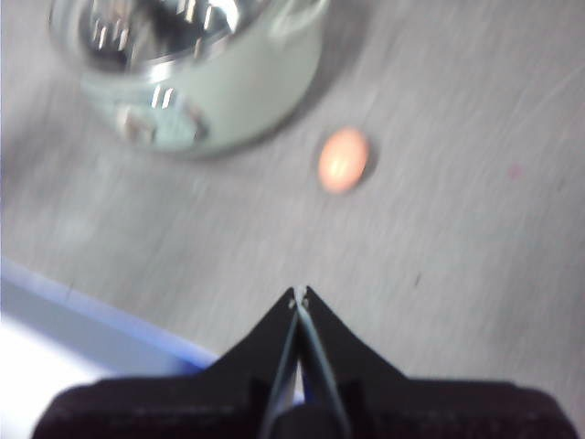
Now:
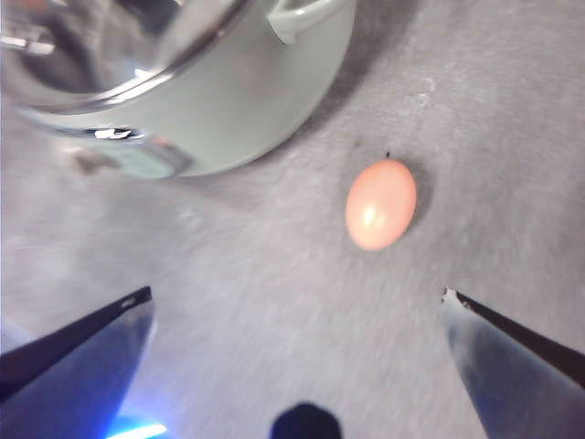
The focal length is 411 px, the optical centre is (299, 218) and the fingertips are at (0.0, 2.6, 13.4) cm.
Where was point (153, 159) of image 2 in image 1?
[182, 122]
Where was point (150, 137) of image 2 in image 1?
[187, 100]
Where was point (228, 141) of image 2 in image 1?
[240, 113]
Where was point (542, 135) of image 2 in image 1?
[445, 121]
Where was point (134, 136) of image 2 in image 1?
[177, 99]
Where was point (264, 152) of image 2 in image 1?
[261, 130]
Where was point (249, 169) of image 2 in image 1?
[246, 150]
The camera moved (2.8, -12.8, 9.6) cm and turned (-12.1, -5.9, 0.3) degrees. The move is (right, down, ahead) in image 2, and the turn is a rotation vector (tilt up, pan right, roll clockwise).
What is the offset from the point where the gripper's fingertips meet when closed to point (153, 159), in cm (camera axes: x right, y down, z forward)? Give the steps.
In image 1: (182, 122)
Lens distortion: small
Corrected for the turn = (182, 122) rotated by (12.1, 5.9, -0.3) degrees = (219, 28)
Parallax in y = 28 - 159 = -131 px
Pixels from centre = 28 - 218 = -190 px
Depth = (focal length * move down - pixels from centre * move ahead) / parallax = (411 * (-12.8) - (-190) * 9.6) / (-131) = (-5260.8 - (-1824)) / (-131) = -3436.8 / (-131) = 26.2 cm
Right of the camera = (x - centre x) * depth / focal length = (153 - 299) * 26.2 / 411 = -9.3 cm
Down from the camera = (y - centre y) * depth / focal length = (159 - 218) * 26.2 / 411 = -3.8 cm
From the fingertips = (right, down, depth) - fingertips = (-9.3, -3.8, 26.2) - (0.0, 2.6, 13.4) = (-9.3, -6.4, 12.8) cm
If I closed now, would that point be between the fingertips? no
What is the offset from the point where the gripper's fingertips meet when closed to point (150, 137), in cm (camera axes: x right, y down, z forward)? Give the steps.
In image 1: (187, 100)
Lens distortion: small
Corrected for the turn = (187, 100) rotated by (12.1, 5.9, -0.3) degrees = (223, 3)
Parallax in y = 3 - 137 = -134 px
Pixels from centre = 3 - 218 = -215 px
Depth = (focal length * move down - pixels from centre * move ahead) / parallax = (411 * (-12.8) - (-215) * 9.6) / (-134) = (-5260.8 - (-2064)) / (-134) = -3196.8 / (-134) = 23.9 cm
Right of the camera = (x - centre x) * depth / focal length = (150 - 299) * 23.9 / 411 = -8.7 cm
Down from the camera = (y - centre y) * depth / focal length = (137 - 218) * 23.9 / 411 = -4.7 cm
From the fingertips = (right, down, depth) - fingertips = (-8.7, -4.7, 23.9) - (0.0, 2.6, 13.4) = (-8.7, -7.3, 10.5) cm
If I closed now, would that point be between the fingertips? no
